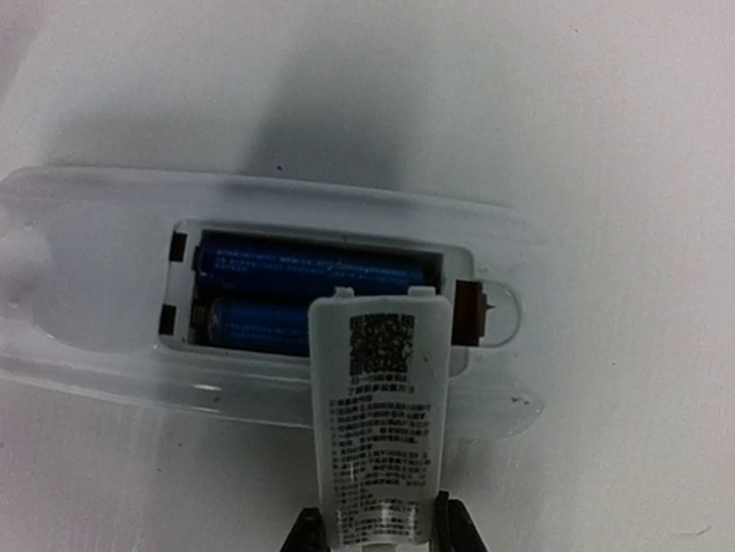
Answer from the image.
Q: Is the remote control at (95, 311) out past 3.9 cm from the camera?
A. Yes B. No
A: A
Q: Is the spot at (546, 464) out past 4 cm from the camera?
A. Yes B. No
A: A
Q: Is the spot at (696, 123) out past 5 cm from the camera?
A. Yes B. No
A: A
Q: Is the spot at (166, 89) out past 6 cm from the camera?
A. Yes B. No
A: A
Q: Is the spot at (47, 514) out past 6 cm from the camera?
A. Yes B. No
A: A
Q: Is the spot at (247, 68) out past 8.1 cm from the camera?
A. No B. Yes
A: B
